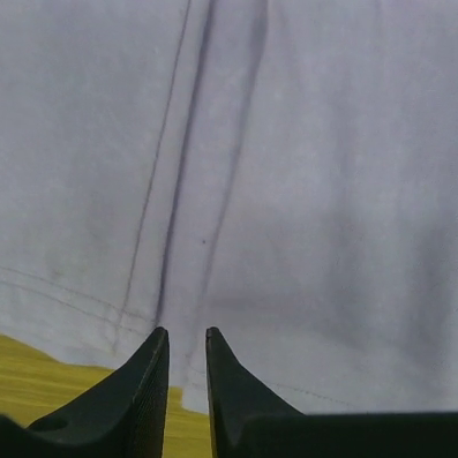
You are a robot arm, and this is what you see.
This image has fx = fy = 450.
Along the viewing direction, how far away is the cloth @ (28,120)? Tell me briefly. That's 0.159 metres.
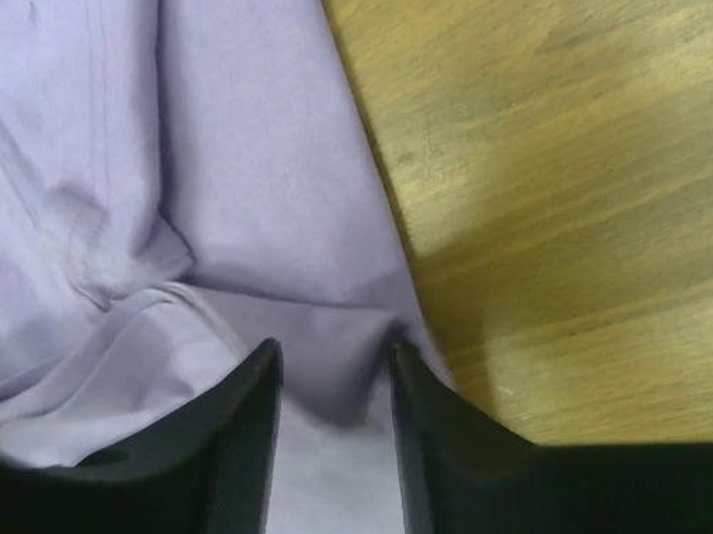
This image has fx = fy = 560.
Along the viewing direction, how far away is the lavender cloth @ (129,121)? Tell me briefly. That's 0.177 metres.
